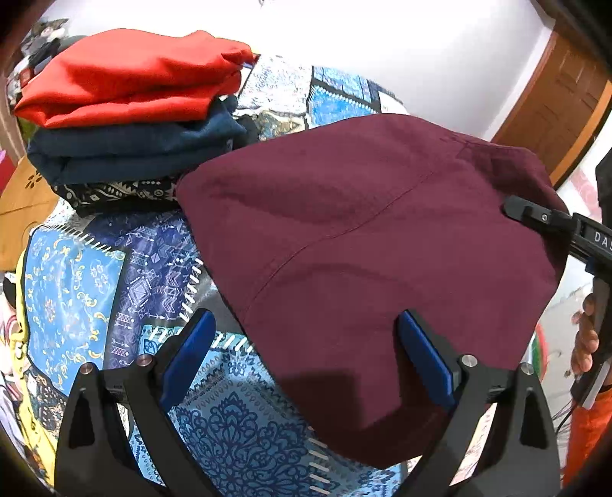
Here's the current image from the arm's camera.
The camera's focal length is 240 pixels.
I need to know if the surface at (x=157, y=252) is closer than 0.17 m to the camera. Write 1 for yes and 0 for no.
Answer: 0
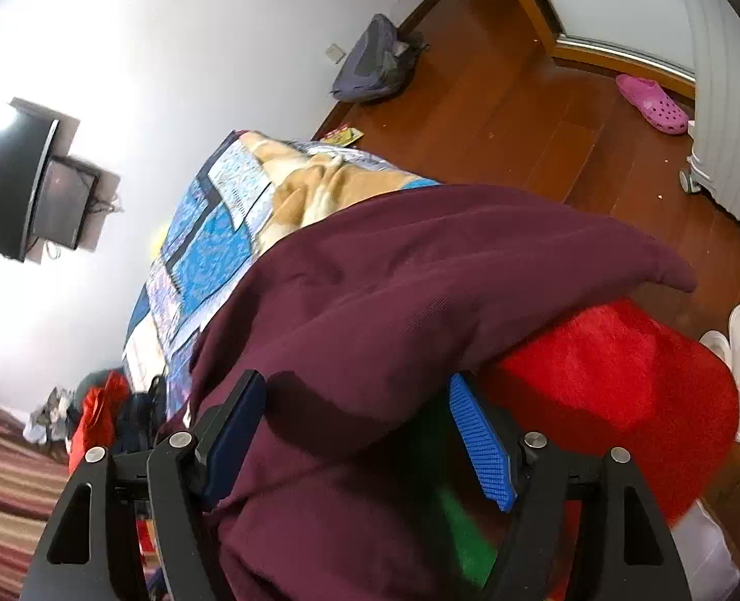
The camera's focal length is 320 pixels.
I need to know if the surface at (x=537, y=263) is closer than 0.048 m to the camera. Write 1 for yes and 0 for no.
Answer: 0
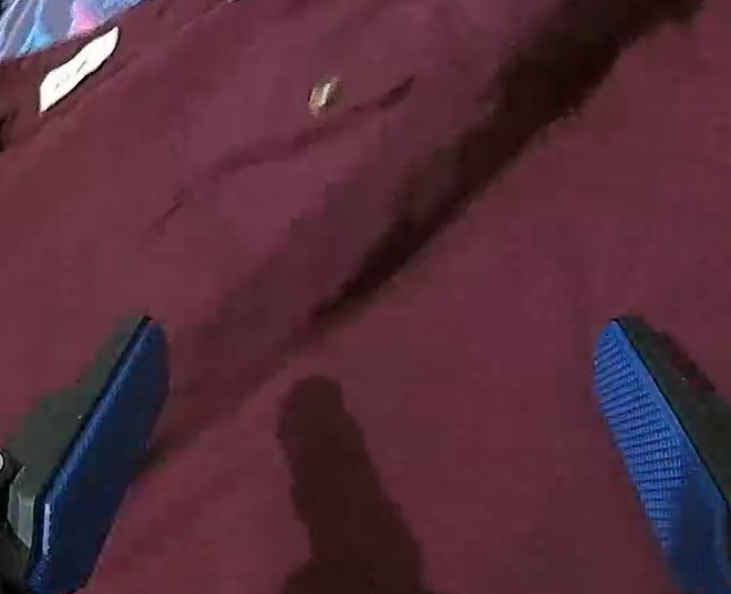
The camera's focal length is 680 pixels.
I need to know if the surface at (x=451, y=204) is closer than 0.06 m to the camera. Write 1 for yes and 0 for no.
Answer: 0
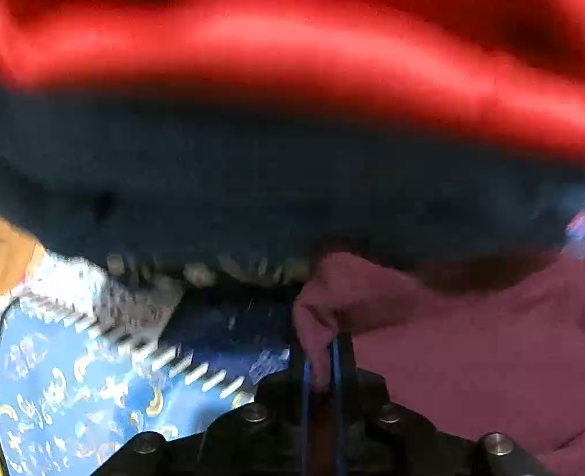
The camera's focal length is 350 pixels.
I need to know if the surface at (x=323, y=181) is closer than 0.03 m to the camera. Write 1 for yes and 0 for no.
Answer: 0
